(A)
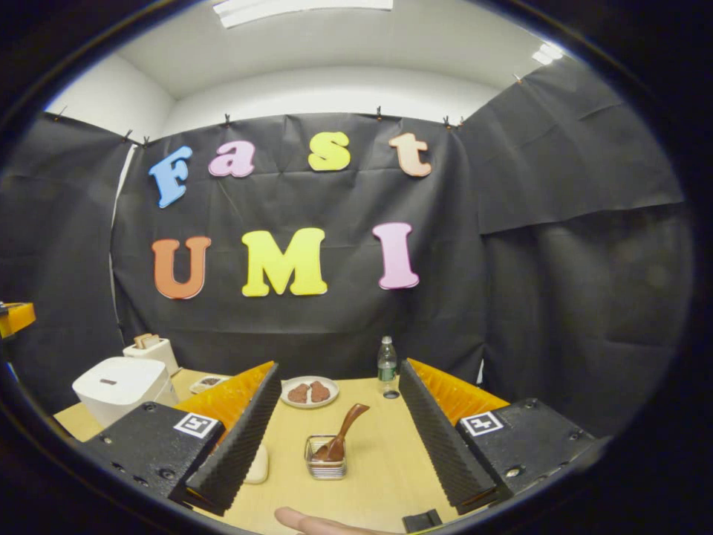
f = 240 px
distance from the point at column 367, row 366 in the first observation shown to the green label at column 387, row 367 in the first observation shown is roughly 27.4 centimeters
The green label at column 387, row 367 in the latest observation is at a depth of 69.3 centimeters.
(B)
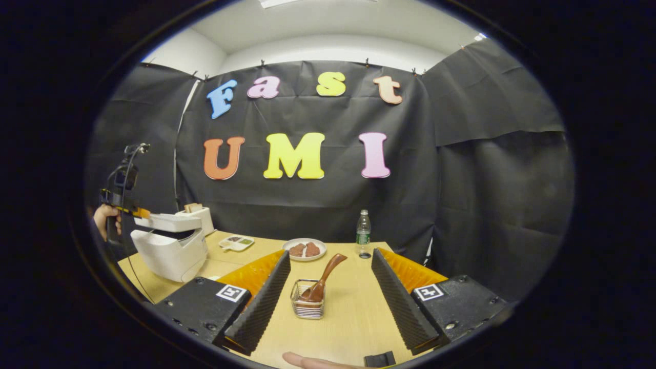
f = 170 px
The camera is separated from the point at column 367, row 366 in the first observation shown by 93.5 centimeters.
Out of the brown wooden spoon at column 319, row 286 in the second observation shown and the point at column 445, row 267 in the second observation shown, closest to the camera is the brown wooden spoon at column 319, row 286 in the second observation shown.
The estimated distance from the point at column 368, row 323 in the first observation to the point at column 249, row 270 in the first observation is 54.1 centimeters.
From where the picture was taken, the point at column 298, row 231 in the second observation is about 91.3 centimeters away.
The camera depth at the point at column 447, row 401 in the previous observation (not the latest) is 9.1 centimeters.
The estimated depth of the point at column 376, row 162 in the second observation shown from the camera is 87.9 centimeters.
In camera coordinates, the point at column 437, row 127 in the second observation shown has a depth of 79.7 centimeters.
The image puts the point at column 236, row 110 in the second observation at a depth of 83.9 centimeters.
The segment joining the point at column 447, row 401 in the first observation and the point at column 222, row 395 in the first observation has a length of 11.1 centimeters.
